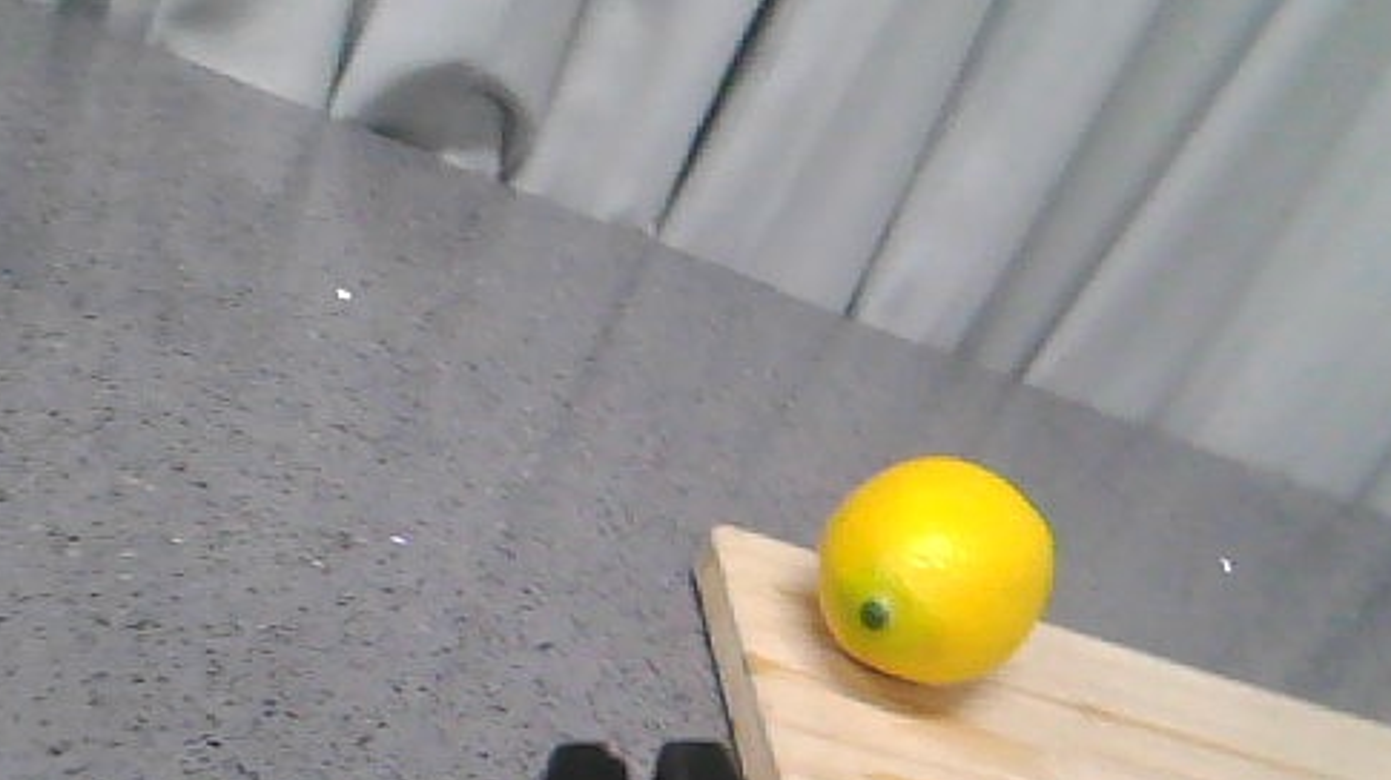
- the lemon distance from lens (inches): 15.5
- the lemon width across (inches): 2.6
